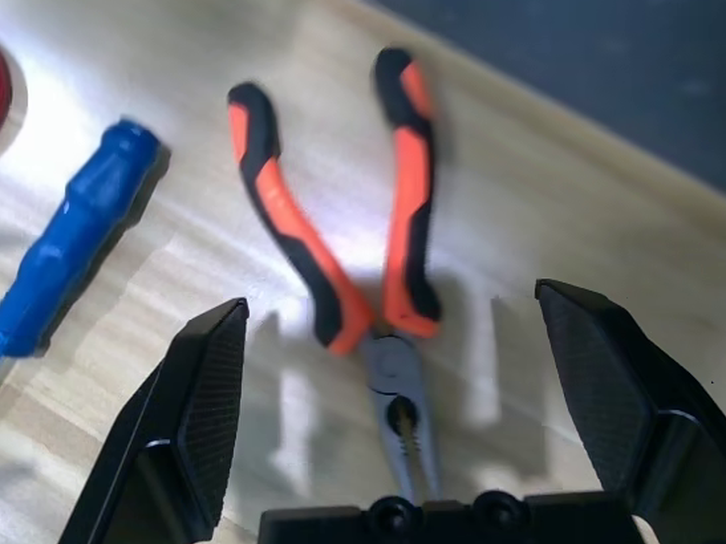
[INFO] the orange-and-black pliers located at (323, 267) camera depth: 18.0 cm
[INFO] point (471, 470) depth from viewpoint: 18.2 cm
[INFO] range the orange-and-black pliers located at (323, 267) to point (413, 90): 6.8 cm
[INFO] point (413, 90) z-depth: 18.0 cm
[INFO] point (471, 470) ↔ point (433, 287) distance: 6.6 cm
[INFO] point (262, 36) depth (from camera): 20.4 cm
